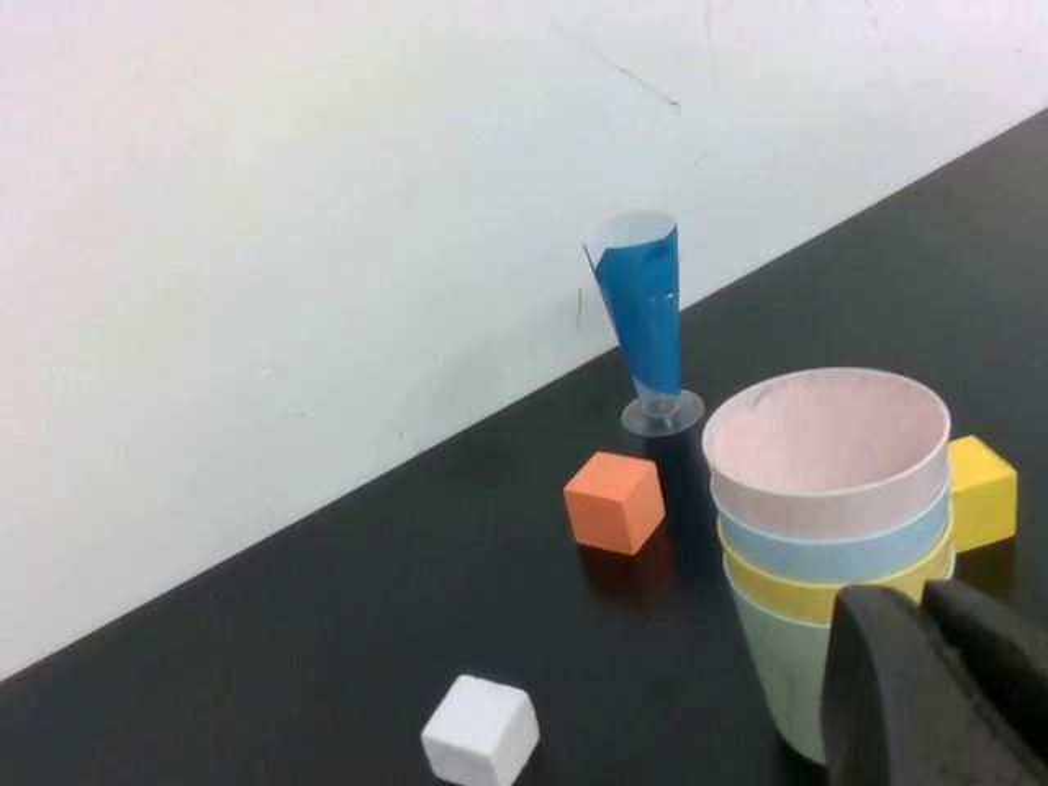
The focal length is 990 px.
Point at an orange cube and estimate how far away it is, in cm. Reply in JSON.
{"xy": [613, 498], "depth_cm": 49.3}
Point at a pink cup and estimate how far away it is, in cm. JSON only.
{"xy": [821, 451], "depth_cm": 35.8}
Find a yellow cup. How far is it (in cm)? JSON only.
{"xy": [806, 601], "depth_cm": 32.0}
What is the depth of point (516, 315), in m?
0.66
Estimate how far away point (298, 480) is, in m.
0.61
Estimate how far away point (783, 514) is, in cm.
30.6
